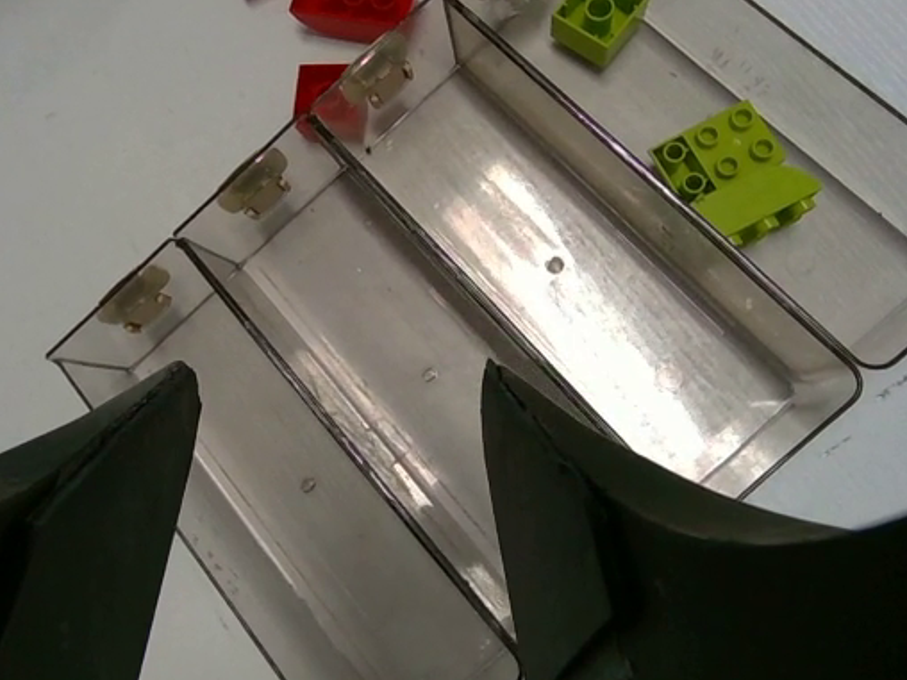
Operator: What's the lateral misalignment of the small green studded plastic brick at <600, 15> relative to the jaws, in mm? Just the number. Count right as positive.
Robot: +116
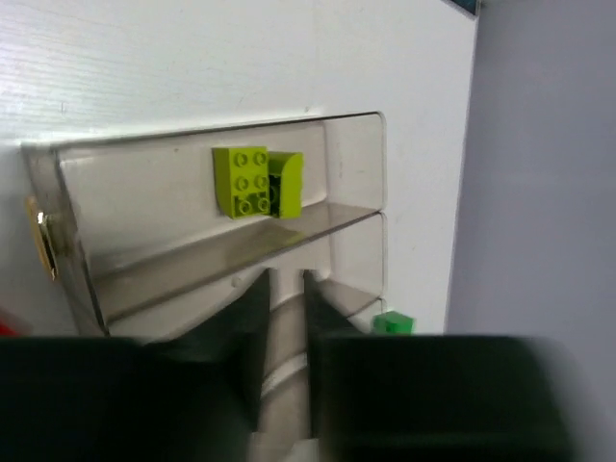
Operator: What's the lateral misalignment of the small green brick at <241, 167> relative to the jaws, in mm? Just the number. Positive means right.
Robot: -35
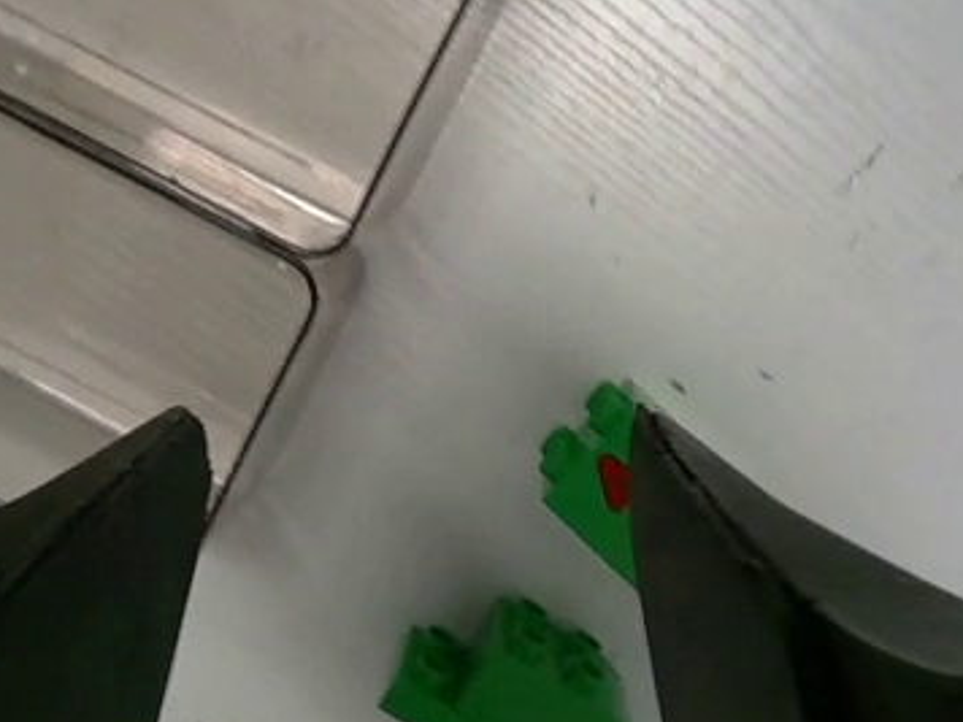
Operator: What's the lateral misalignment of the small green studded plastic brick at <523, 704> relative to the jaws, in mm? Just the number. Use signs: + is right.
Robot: +21
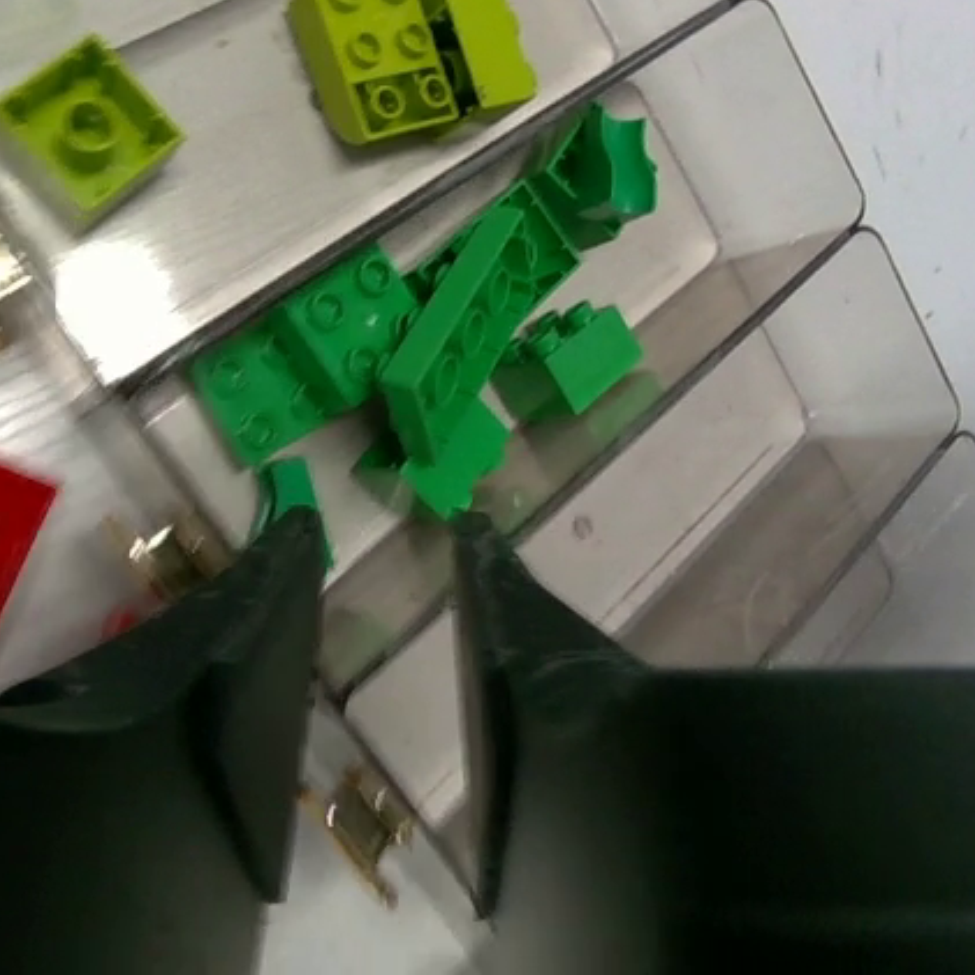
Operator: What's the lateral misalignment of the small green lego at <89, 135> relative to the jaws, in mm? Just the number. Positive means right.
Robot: -75
